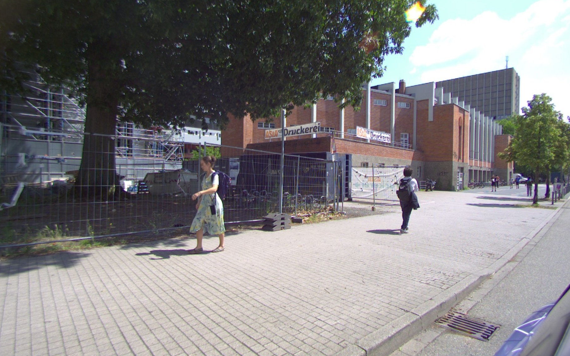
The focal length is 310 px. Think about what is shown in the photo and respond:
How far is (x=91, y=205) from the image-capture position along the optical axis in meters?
10.5

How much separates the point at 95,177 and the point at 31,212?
2.74 metres

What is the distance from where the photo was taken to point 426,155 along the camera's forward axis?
115 feet

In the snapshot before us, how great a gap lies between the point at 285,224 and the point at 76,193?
9092 millimetres

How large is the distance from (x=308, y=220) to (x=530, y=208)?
12.5 m

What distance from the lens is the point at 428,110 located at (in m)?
34.8

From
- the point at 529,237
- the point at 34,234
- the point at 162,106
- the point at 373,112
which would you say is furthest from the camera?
the point at 373,112

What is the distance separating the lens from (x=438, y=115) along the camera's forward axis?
34145 millimetres

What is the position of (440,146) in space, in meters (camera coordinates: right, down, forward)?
(16.82, -3.34, 33.91)

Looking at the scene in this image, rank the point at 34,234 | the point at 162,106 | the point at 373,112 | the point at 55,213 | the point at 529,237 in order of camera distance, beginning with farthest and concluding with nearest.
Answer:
1. the point at 373,112
2. the point at 162,106
3. the point at 55,213
4. the point at 529,237
5. the point at 34,234

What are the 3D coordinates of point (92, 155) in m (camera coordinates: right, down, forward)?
(-7.61, -0.87, 12.00)

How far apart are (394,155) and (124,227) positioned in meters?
26.3

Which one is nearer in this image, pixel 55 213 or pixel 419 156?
pixel 55 213

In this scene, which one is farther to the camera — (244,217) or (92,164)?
(92,164)

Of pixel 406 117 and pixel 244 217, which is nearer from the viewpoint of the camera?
pixel 244 217

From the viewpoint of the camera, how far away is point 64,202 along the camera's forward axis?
35.6 ft

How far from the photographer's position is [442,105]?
3374 centimetres

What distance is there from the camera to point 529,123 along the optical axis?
1748cm

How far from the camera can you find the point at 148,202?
12107 mm

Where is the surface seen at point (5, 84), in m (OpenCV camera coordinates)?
(-12.82, -4.12, 13.83)

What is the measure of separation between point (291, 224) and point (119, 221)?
15.3ft

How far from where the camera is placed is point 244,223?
8.52 meters

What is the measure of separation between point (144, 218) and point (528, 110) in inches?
831
